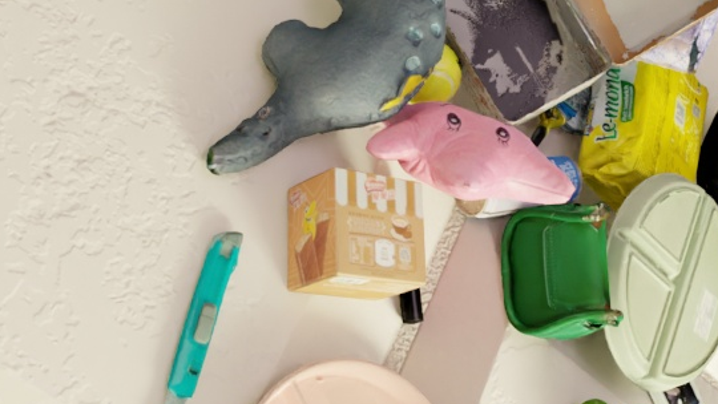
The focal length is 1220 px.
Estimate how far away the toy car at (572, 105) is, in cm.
133.1
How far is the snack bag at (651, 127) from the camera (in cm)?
135.1
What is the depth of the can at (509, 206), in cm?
121.9
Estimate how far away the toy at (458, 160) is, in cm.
110.2
